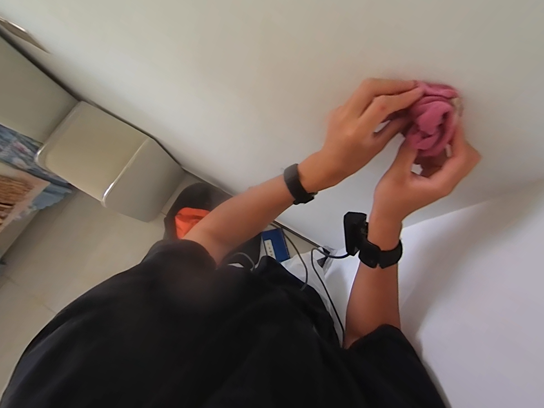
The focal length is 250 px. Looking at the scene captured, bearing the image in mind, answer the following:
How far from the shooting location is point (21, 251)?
1.532 metres

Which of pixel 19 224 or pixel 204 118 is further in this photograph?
pixel 19 224

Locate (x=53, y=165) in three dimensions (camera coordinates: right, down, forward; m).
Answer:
(-1.117, -0.195, 1.273)

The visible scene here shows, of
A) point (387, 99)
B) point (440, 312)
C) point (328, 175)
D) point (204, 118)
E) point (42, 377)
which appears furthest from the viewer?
point (204, 118)

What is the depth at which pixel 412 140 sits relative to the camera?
0.263 m

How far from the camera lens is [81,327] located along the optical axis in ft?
0.660

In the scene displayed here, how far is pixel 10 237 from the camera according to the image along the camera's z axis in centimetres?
148.8

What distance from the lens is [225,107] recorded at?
1.190 m

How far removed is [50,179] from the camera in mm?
1466

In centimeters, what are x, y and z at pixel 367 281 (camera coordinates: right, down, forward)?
(14.4, 11.6, 37.3)

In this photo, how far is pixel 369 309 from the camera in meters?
0.362

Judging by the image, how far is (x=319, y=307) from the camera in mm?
575

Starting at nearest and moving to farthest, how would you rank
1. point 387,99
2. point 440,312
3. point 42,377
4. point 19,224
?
1. point 42,377
2. point 387,99
3. point 440,312
4. point 19,224

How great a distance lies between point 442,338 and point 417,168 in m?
0.236

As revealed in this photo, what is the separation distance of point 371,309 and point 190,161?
125.1cm

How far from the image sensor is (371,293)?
1.203ft

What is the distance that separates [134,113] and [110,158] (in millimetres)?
421

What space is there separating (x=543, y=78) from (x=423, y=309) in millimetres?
357

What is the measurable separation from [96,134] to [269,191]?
1.419 metres

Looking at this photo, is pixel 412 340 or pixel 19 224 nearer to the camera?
pixel 412 340

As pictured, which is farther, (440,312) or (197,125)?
(197,125)

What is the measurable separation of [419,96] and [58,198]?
2027 millimetres

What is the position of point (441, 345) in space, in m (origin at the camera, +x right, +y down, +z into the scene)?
(0.232, 0.194, 0.339)
